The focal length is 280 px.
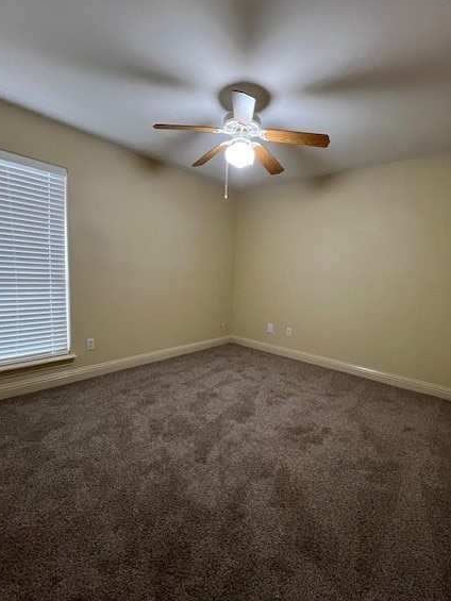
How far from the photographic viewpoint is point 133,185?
3.10 m

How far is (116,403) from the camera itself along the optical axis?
2.42 metres

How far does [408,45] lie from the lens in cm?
146

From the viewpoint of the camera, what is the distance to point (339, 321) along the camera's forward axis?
134 inches

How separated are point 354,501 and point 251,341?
2867mm

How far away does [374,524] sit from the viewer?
1.32m

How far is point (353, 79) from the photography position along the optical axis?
5.71 feet

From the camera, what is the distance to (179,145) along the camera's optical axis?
9.17 feet

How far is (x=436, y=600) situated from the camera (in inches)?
39.6

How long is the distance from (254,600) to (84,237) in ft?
9.39

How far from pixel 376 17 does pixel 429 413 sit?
2.79m

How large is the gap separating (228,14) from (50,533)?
8.16 feet

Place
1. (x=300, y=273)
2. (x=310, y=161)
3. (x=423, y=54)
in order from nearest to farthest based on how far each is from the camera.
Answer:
(x=423, y=54) < (x=310, y=161) < (x=300, y=273)

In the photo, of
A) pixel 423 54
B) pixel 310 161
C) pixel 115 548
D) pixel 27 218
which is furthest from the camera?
pixel 310 161

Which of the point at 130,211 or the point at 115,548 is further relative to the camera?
the point at 130,211

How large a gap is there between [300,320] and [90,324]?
2511mm

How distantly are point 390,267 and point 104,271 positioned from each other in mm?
3035

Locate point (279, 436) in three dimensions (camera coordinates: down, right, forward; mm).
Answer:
(984, 389, 2022)

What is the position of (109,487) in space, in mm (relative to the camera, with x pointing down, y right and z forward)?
(992, -614, 1491)

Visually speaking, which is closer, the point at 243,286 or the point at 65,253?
the point at 65,253

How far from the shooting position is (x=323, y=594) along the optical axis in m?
1.02

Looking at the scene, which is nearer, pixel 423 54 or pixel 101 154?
pixel 423 54

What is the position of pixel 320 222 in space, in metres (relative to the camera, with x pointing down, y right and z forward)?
(-0.95, 1.18, 3.50)
